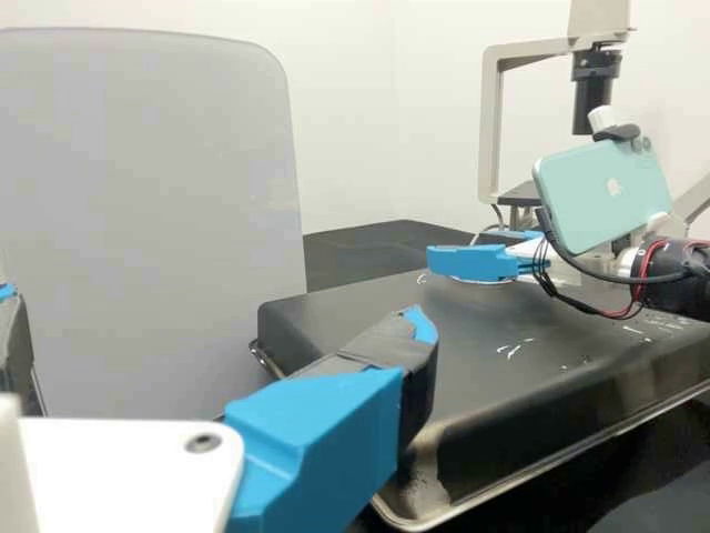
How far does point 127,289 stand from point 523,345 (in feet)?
1.119

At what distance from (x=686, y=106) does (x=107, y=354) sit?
1.012 m

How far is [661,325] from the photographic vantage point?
42.2 cm

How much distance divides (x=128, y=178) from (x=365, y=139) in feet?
3.592

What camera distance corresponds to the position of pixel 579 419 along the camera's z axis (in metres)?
0.348

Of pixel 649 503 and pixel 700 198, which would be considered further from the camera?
pixel 700 198

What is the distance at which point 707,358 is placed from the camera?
0.422 m

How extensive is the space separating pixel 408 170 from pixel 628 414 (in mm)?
1196

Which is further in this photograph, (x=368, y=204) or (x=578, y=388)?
(x=368, y=204)

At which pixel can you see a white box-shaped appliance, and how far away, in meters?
[143, 211], 0.439 meters

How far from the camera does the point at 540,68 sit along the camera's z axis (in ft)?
3.676

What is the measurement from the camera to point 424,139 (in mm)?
1425

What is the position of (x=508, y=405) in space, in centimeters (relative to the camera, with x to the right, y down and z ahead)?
(9.9, 8.8, 31.8)

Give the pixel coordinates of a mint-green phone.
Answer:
[605,194]

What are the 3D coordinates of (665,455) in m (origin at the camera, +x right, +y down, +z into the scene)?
(0.267, 0.161, 0.431)

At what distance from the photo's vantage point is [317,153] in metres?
1.387

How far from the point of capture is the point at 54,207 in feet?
1.315

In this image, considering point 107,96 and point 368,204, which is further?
point 368,204

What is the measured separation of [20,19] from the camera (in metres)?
1.035
